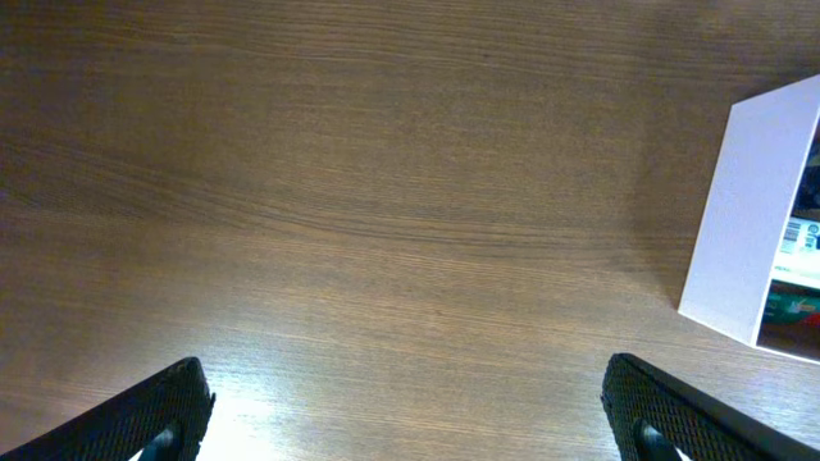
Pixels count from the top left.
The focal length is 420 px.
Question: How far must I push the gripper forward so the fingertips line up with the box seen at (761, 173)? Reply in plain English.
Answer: The gripper's remaining advance to be level with the box seen at (761, 173) is 22.4 centimetres.

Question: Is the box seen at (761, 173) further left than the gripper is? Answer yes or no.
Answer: No

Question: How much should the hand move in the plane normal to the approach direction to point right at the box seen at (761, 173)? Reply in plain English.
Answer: The alignment correction needed for the box seen at (761, 173) in gripper coordinates is 26.0 centimetres to the right and 2.4 centimetres down.

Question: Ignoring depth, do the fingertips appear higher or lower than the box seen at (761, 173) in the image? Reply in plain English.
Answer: The fingertips are lower in the image.

